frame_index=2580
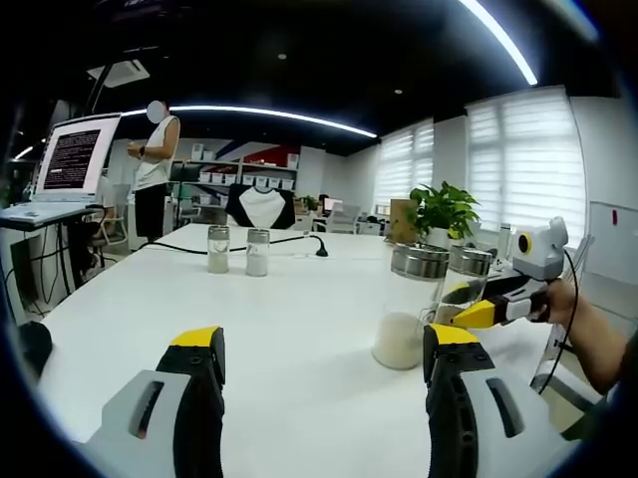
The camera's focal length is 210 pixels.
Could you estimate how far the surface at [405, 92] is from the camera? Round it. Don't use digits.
Eight feet.

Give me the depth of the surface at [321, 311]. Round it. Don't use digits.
One foot.

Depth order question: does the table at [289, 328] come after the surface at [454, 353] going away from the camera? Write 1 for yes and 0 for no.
1

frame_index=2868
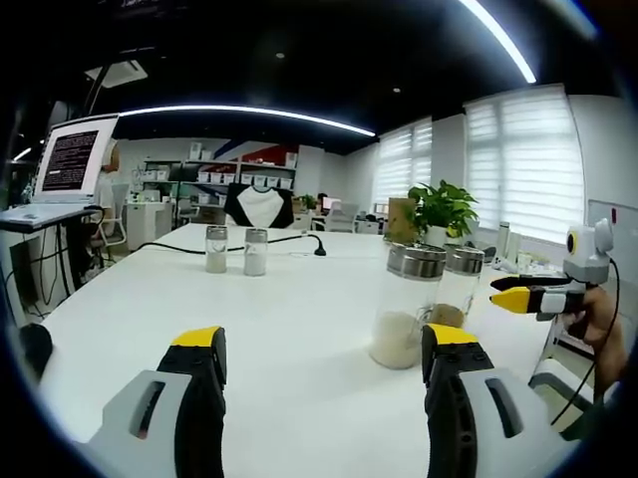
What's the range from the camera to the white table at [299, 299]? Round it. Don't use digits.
One foot.

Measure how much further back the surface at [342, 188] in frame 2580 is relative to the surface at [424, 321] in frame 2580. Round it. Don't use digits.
Eighteen feet.

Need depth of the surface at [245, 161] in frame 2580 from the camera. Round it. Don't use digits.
Fifteen feet.

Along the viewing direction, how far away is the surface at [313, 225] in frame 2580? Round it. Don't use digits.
Ten feet.

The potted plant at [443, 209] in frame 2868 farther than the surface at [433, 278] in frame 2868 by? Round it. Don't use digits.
Two feet.

